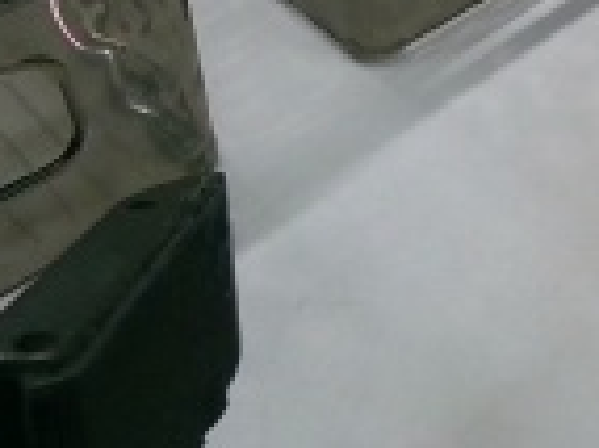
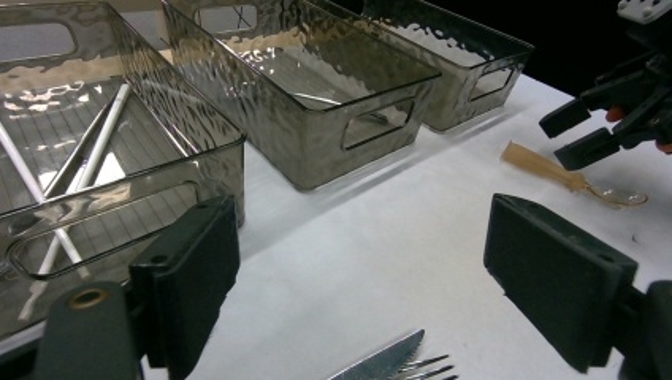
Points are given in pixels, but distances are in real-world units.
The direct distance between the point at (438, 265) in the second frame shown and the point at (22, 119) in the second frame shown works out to 14.4 inches.
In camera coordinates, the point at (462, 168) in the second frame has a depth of 13.3 inches.
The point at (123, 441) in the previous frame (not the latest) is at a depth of 3.0 inches.
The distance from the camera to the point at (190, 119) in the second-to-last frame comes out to 9.0 inches.
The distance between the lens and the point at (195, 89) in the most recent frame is 9.1 inches.
